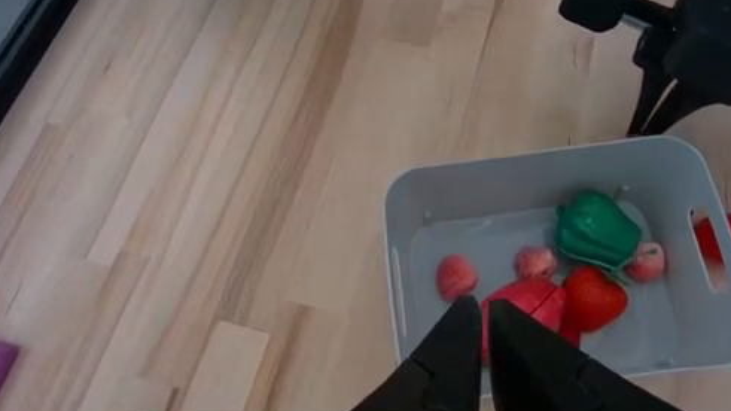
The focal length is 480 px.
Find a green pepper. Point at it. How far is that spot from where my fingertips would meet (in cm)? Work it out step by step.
Where the fingertips would meet: at (483, 324), depth ~ 11.0 cm
Green pepper: at (599, 234), depth ~ 31.8 cm
Ahead = object depth - fingertip depth = 31.8 - 11.0 = 20.8 cm
Right of the fingertips ~ 9.6 cm
Down from the fingertips ~ -2.3 cm
Total distance = sqrt(ahead**2 + right**2 + down**2) = sqrt(20.8**2 + 9.6**2 + (-2.3)**2) = 23.0 cm
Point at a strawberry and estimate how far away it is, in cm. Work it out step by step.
Pixel: (599, 300)
Opposite edges: (595, 268), (595, 329)
Size in pixels = 329 - 268 = 61 px
Physical size ~ 3.9 cm
Distance from the camera = focal length * physical size / size in pixels = 480 * 3.9 / 61 = 30.7 cm
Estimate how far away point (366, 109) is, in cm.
40.3
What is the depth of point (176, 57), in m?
0.428
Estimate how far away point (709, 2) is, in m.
0.259
